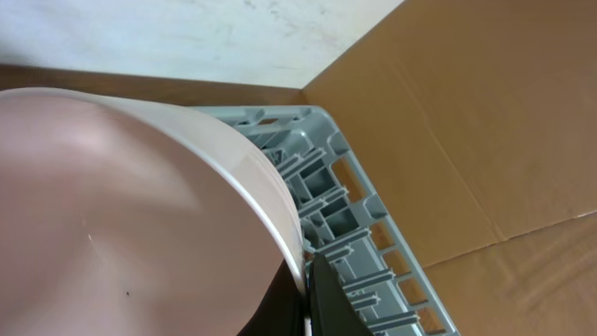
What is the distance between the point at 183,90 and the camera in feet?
1.27

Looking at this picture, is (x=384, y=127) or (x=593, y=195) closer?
(x=593, y=195)

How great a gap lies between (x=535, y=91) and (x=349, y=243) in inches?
13.17

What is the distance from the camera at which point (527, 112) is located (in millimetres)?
437

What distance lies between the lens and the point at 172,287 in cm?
14.8

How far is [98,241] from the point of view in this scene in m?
0.14

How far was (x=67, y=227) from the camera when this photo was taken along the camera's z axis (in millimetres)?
130

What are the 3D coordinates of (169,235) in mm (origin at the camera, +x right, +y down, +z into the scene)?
(-61, 32, 146)

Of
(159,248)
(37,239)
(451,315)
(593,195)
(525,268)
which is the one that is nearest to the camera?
(37,239)

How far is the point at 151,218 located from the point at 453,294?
54.8cm

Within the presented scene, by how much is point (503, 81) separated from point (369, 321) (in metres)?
0.39

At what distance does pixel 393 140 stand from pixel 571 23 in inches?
10.85

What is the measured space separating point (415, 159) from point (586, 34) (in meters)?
0.27

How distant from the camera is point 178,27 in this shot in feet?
1.01

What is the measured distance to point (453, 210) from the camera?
51.1 cm

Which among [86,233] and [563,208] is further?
[563,208]

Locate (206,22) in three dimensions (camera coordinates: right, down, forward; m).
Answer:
(-0.097, -0.153, 0.323)

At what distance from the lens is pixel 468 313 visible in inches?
20.59

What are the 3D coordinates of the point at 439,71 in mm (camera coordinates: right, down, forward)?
(225, -154, 491)

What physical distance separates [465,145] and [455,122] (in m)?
0.04

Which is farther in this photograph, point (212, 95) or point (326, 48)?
point (326, 48)

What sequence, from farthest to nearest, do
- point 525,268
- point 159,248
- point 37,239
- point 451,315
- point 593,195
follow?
point 451,315 → point 525,268 → point 593,195 → point 159,248 → point 37,239

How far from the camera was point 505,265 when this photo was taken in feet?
1.58
